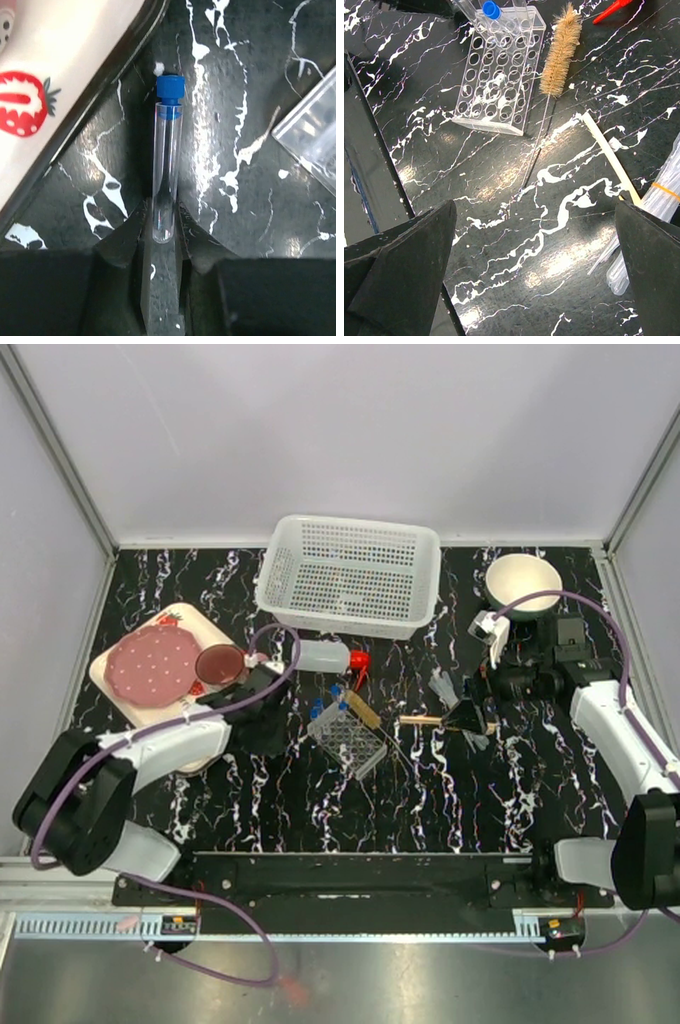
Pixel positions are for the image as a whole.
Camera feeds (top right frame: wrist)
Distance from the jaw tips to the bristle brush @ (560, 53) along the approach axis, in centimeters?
The bristle brush @ (560, 53) lies ahead of the gripper tips, along the gripper axis, by 19.6 centimeters.
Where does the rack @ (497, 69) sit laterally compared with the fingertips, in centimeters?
The horizontal offset in the image from the tool tip to the rack @ (497, 69) is 4.7 centimeters to the left.
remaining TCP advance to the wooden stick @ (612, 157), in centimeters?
Depth-wise, along the approach, the wooden stick @ (612, 157) lies in front of the fingers by 9.6 centimeters.
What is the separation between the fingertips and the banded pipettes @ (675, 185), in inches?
Distance from the claw tips to the banded pipettes @ (675, 185) is estimated at 5.2 inches.
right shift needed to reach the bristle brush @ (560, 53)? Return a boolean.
True
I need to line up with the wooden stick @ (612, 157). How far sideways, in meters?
Seen from the wrist camera, the wooden stick @ (612, 157) is offset from the fingertips by 0.073 meters to the right.
